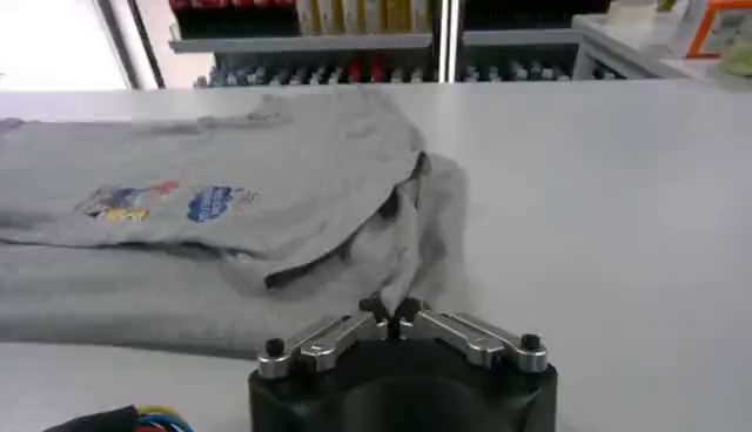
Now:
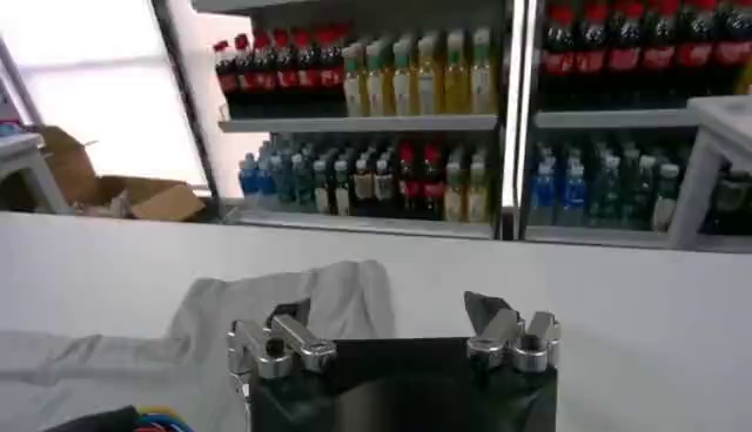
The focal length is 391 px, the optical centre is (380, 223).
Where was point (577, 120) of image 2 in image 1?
[495, 37]
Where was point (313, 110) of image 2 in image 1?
[266, 30]
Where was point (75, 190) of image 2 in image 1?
out of view
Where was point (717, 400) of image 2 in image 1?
[560, 123]
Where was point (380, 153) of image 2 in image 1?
[329, 72]
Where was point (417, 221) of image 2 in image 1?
hidden
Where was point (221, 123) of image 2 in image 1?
[172, 43]
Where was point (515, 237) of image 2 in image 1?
hidden
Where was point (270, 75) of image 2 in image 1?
out of view
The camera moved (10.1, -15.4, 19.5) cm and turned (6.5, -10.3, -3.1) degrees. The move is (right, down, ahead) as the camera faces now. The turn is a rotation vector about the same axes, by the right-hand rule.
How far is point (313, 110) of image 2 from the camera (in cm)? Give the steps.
Match in image 1: (266, 30)
Lens distortion: small
With the camera's turn undone = (266, 30) rotated by (-6.5, 10.3, 3.1) degrees = (351, 84)
Parallax in x = 351 - 313 = 38 px
Pixels from centre = 351 - 380 = -29 px
Depth = (focal length * move right - pixels from centre * move ahead) / parallax = (391 * 10.1 - (-29) * 19.5) / 38 = (3949.1 - (-565.5)) / 38 = 4514.6 / 38 = 118.8 cm
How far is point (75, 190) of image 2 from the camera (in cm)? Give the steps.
Match in image 1: out of view, so can't triangulate
Depth by eye: about 235.3 cm
